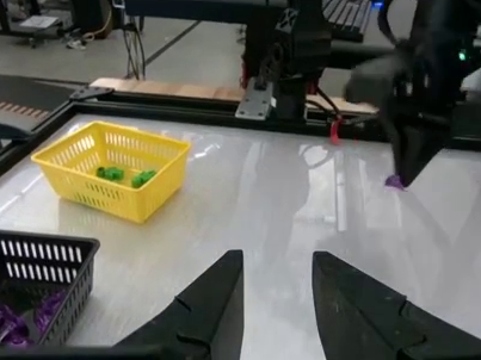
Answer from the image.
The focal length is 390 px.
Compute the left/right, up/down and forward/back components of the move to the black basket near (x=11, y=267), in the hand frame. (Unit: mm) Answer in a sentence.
Go 222 millimetres left, 121 millimetres down and 209 millimetres forward.
